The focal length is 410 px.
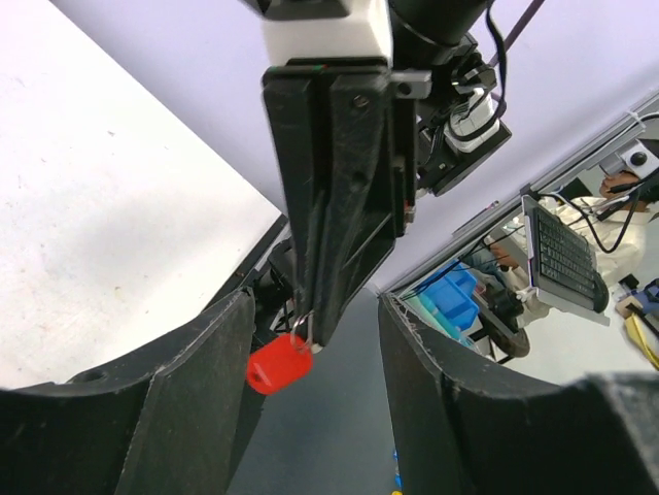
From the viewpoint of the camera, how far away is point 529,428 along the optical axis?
0.143 feet

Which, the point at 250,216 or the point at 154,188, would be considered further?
the point at 250,216

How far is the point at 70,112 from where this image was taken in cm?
66.2

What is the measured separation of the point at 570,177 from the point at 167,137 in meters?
0.768

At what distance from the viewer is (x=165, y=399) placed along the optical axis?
7.3cm

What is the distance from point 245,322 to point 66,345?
0.422m

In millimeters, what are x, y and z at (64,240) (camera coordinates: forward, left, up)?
(527, 346, 15)

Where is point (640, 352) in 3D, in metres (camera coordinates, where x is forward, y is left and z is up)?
(2.233, -1.751, -0.558)

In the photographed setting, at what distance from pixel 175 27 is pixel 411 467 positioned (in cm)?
93.8

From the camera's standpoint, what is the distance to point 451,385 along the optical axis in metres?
0.067

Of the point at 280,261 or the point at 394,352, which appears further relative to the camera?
the point at 280,261

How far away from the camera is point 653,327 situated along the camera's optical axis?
2.293 metres

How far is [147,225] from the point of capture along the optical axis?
0.634 m

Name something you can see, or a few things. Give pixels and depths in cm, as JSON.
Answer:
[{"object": "key", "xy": [278, 364], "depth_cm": 19.7}]

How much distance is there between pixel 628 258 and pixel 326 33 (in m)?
1.629

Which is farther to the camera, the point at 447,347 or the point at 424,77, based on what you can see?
the point at 424,77

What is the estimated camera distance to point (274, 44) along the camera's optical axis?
7.33 inches

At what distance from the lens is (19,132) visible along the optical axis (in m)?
0.576
